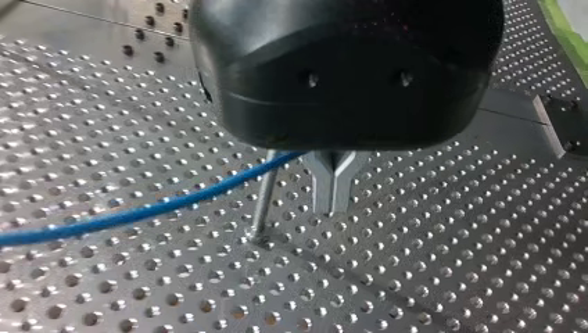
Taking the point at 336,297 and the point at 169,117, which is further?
the point at 169,117

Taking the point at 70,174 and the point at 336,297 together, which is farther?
the point at 70,174

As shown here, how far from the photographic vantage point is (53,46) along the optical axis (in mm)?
393

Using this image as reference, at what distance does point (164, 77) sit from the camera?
0.396 meters

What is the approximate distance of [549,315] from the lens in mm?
303

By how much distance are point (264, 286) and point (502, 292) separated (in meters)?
0.175

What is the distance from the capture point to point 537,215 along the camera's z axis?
0.369 m

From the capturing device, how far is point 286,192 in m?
0.331

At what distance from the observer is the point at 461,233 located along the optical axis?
0.339 m

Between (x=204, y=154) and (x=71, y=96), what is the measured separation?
0.125 m

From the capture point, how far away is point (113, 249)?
0.886 ft

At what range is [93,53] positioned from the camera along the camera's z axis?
399 millimetres

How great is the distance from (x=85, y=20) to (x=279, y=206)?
293 mm

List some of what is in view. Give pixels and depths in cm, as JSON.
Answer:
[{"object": "post", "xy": [262, 201], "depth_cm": 27.4}]

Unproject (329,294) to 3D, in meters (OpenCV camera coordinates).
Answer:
(0.020, 0.076, 0.278)

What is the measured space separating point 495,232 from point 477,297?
0.074m

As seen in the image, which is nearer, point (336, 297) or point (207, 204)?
point (336, 297)

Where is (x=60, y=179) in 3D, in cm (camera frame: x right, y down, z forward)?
(-16.7, 0.0, 29.7)
